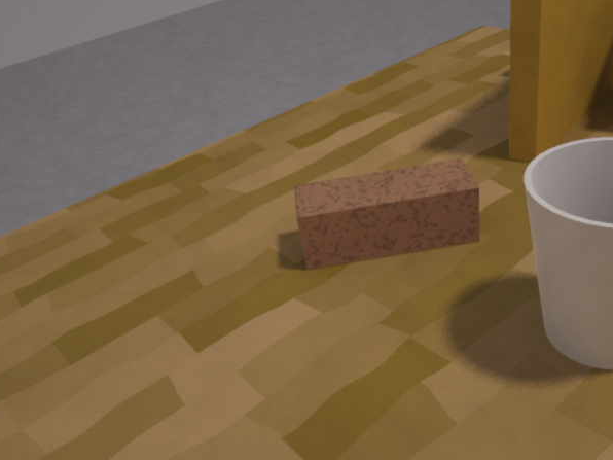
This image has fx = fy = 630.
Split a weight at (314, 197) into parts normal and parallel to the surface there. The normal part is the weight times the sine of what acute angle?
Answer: 90 degrees
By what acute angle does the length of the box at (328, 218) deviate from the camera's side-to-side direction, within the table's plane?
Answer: 3 degrees
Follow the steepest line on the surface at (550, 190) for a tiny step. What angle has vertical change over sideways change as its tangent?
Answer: 82 degrees
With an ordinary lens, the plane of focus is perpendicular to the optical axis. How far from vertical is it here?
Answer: 32 degrees
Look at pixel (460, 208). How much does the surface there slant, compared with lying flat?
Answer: 90 degrees
